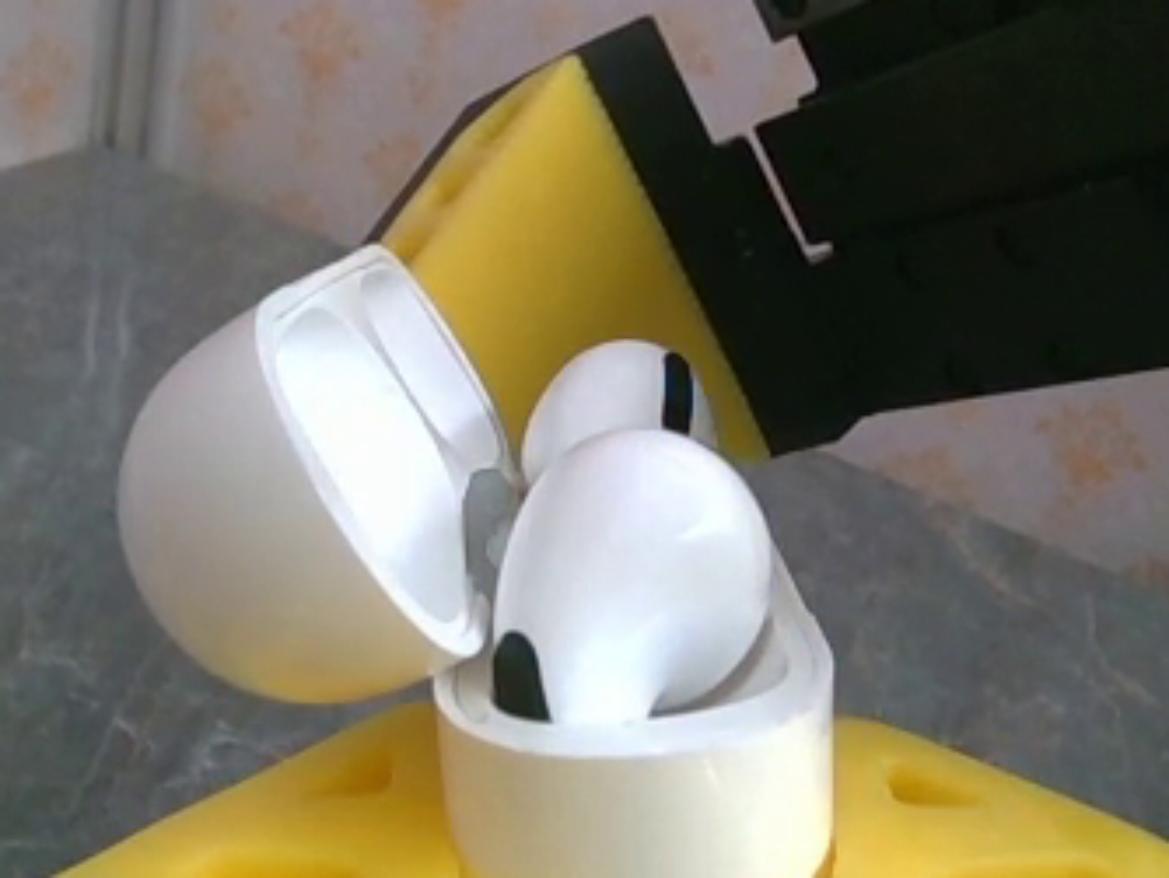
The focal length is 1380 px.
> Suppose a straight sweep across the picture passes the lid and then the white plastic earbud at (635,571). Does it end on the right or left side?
right
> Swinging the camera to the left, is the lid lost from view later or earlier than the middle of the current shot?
later
